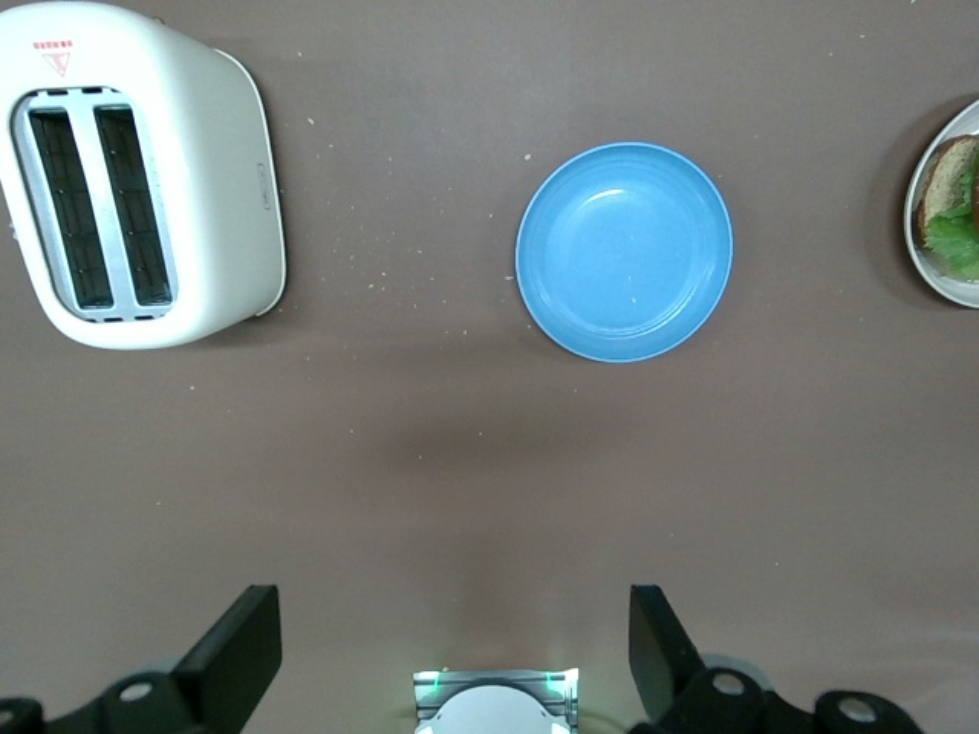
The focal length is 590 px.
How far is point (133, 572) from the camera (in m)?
0.66
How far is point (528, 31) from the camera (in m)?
0.51
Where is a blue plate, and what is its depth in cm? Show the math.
Location: (623, 240)
Edges: (624, 142), (624, 361)
Span in pixels = 361 − 142 = 219 px
True span ≈ 19.8 cm
Depth = focal length × true span / span in pixels = 590 × 19.8 / 219 = 53.3 cm
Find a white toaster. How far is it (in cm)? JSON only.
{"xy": [138, 175], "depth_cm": 42.1}
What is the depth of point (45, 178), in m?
0.39
